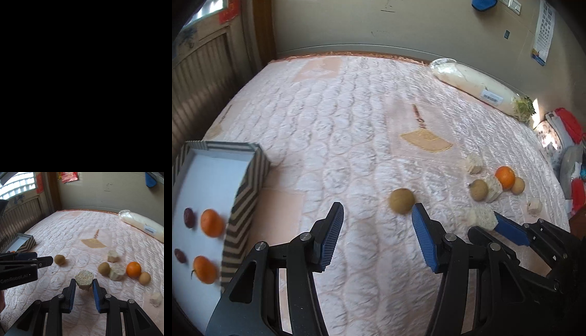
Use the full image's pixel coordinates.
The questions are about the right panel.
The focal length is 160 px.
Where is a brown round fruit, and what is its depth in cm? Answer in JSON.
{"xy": [401, 201], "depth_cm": 13.8}
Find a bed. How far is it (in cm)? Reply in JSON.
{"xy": [340, 116], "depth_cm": 21.3}
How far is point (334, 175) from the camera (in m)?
0.163
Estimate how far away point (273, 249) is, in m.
0.066
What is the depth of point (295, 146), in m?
0.178
